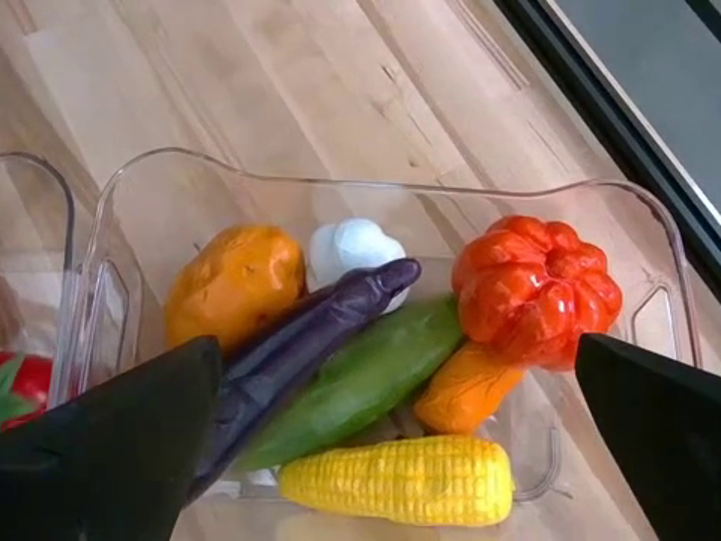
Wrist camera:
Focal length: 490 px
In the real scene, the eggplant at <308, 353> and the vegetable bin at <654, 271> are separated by 250 mm, point to point.
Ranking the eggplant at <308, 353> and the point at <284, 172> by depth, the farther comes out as the point at <284, 172>.
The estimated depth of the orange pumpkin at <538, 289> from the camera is 226 mm.
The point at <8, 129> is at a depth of 317 mm.
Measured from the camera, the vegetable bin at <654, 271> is 330 mm away.
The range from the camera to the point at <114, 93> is 330 mm.
